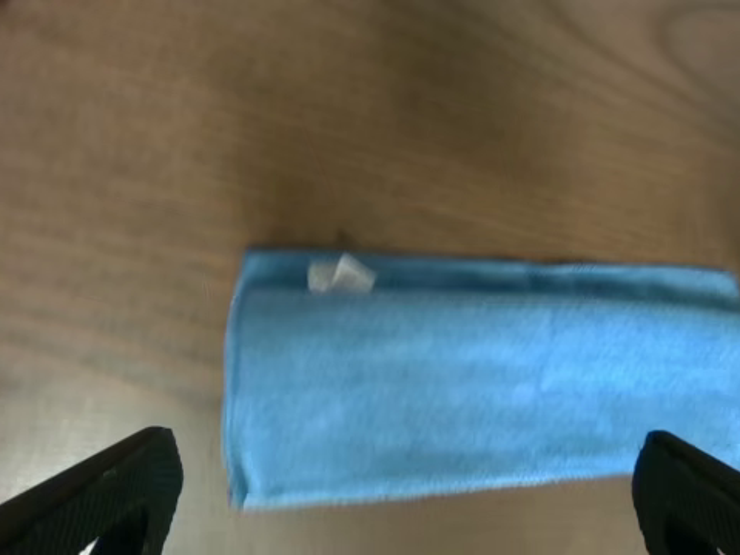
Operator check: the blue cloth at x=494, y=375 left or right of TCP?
Right.
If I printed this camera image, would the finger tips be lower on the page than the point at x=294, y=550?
No.
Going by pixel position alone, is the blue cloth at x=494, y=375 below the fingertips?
No.
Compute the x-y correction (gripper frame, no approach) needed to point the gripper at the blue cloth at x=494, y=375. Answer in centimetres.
Right 4.3 cm, down 7.2 cm.
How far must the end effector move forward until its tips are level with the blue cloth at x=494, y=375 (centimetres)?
12.1 cm.
